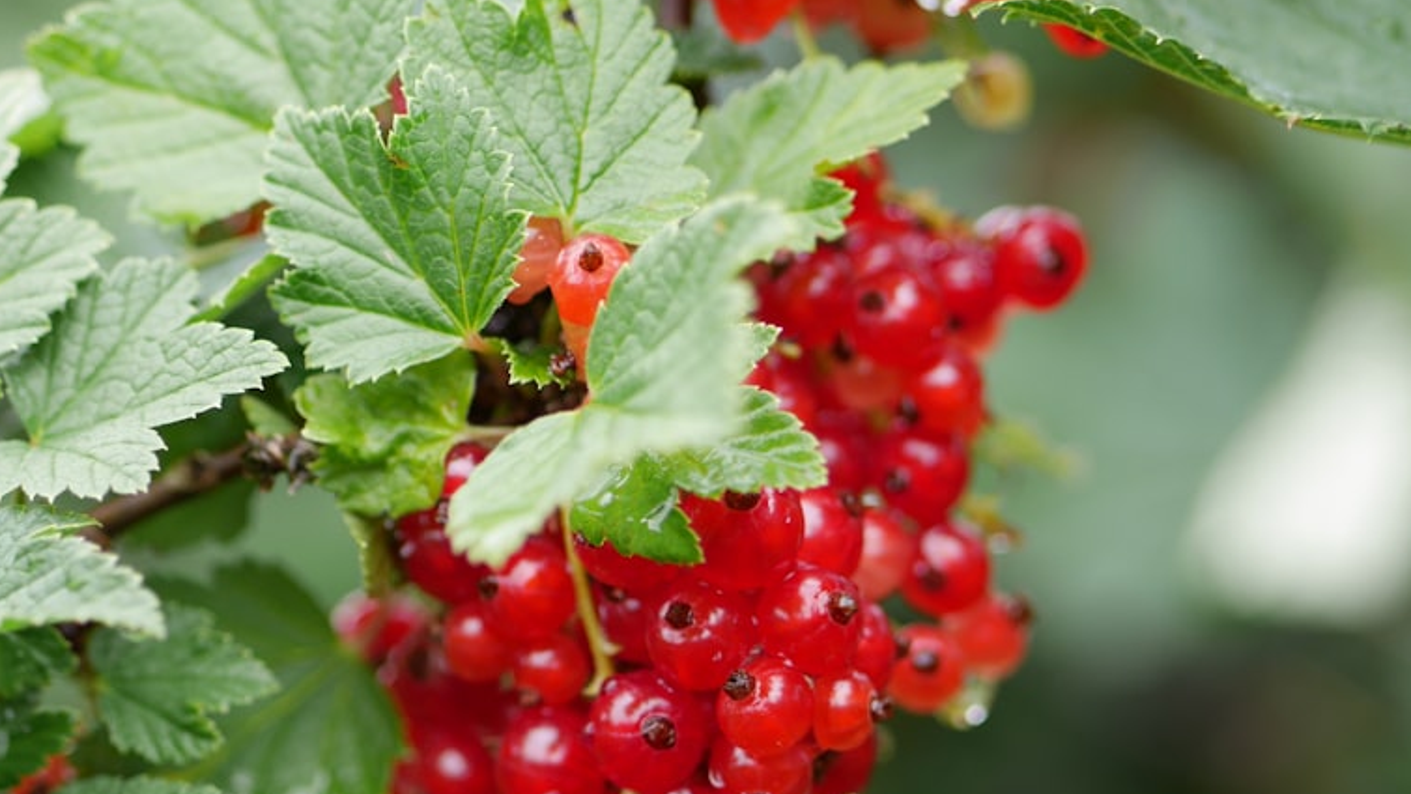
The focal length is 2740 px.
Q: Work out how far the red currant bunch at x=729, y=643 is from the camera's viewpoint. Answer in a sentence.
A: Measured from the camera, the red currant bunch at x=729, y=643 is 8.1 inches away.
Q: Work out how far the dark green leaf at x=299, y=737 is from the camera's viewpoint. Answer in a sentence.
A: Measured from the camera, the dark green leaf at x=299, y=737 is 9.3 inches away.
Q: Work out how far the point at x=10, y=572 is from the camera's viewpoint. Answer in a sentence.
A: Measured from the camera, the point at x=10, y=572 is 7.7 inches away.
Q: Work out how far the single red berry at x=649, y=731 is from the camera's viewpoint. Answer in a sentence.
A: Measured from the camera, the single red berry at x=649, y=731 is 8.1 inches away.
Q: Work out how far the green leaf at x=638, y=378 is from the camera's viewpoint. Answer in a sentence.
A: Measured from the camera, the green leaf at x=638, y=378 is 7.4 inches away.
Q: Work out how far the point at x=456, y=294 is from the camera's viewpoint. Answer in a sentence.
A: Measured from the camera, the point at x=456, y=294 is 8.1 inches away.
